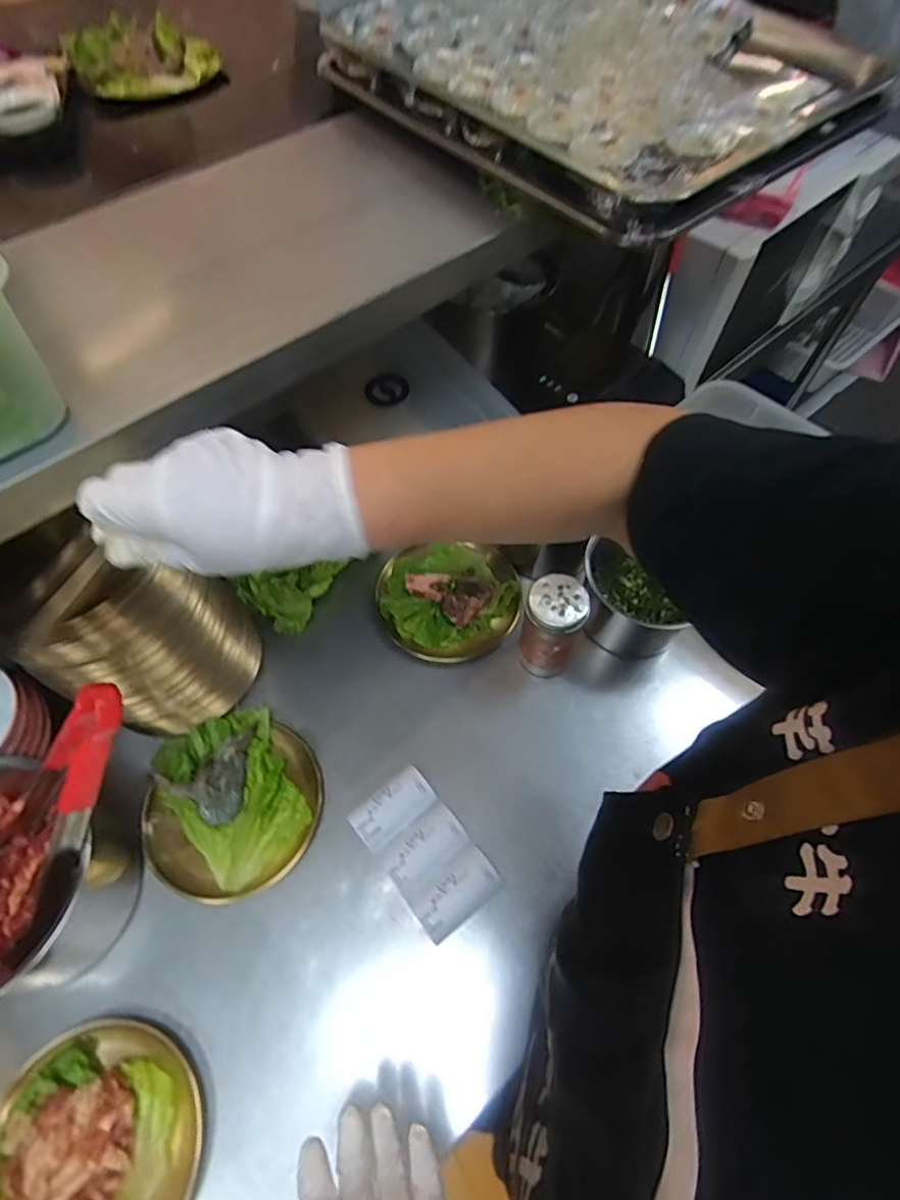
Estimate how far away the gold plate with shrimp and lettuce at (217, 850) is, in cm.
56.2
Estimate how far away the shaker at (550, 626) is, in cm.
59.5
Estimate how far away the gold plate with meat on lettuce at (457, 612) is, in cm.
67.1
